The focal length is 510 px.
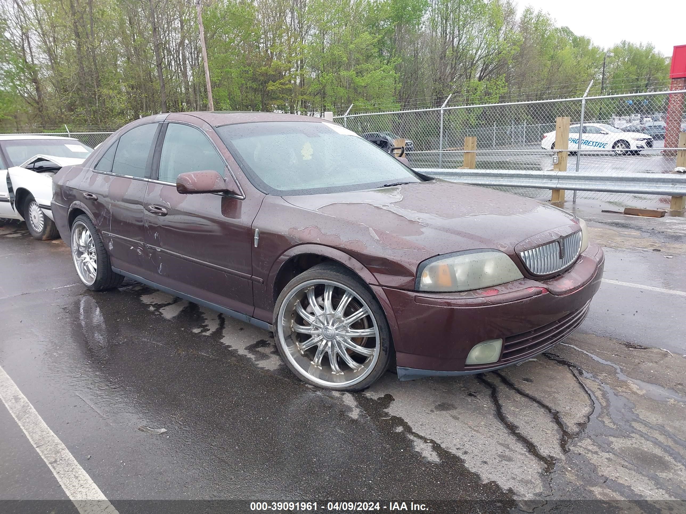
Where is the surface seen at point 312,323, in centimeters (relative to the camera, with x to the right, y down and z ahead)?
(-18, 39, 294)

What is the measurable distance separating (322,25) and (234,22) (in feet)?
21.4

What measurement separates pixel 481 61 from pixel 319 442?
4737 cm

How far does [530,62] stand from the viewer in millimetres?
47406

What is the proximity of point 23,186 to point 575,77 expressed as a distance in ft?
180

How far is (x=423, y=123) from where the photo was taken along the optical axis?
13953 millimetres

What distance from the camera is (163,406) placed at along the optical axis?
2840 mm

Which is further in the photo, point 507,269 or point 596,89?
point 596,89

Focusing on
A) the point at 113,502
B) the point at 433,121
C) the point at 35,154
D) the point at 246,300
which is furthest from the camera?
the point at 433,121

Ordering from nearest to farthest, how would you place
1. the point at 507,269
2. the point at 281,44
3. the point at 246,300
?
1. the point at 507,269
2. the point at 246,300
3. the point at 281,44

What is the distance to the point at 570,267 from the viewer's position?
9.70ft

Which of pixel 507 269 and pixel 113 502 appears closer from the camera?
pixel 113 502

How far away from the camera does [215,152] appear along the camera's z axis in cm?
351

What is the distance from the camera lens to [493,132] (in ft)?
44.1

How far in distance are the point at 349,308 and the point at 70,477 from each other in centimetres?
153

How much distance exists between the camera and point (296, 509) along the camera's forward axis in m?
2.02

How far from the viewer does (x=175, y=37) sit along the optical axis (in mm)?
31922

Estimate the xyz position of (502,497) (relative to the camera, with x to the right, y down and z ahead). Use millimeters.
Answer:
(641, 968, 2049)

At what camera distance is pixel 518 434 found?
2461 mm

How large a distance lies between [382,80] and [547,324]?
128 feet

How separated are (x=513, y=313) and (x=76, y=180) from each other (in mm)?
4214

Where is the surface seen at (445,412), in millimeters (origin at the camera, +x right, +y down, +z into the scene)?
(541, 823, 2699)

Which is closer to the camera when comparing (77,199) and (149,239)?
(149,239)
